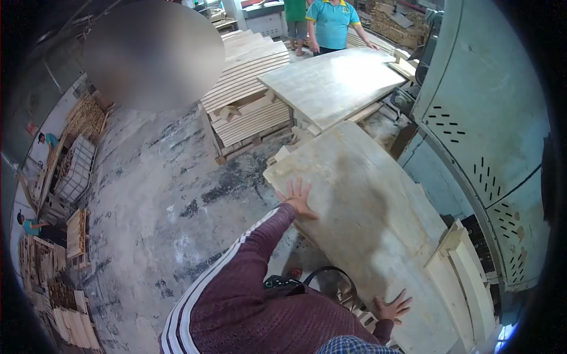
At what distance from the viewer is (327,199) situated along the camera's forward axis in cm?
62.3

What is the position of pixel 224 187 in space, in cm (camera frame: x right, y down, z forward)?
(-49.1, 8.1, 161.9)

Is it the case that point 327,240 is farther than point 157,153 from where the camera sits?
No

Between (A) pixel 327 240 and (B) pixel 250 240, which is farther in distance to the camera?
(A) pixel 327 240

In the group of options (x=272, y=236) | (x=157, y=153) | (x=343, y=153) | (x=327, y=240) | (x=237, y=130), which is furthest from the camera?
(x=157, y=153)

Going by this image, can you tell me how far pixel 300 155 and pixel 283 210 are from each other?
0.998 ft

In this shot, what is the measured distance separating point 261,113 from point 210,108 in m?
0.448

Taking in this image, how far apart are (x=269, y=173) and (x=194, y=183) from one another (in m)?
1.273

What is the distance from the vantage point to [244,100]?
1377 millimetres

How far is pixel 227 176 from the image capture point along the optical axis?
1669 mm

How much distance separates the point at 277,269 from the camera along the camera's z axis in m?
1.214

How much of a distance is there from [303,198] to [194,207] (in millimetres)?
1290

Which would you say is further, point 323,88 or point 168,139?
point 168,139

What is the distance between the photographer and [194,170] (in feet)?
5.691

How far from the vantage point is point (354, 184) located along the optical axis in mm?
637

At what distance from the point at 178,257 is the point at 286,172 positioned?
1346 mm

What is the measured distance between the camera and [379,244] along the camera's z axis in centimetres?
52.0

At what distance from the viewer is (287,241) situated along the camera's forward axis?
1.315m

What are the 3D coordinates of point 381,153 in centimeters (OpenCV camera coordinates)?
(44.5, -10.9, 68.4)

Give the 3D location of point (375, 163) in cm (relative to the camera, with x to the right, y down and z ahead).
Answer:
(39.9, -6.3, 66.7)

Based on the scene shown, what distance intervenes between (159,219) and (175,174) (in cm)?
51.9

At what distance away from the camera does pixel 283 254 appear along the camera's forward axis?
4.161ft

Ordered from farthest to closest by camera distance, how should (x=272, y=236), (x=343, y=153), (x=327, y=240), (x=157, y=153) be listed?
(x=157, y=153) → (x=343, y=153) → (x=327, y=240) → (x=272, y=236)
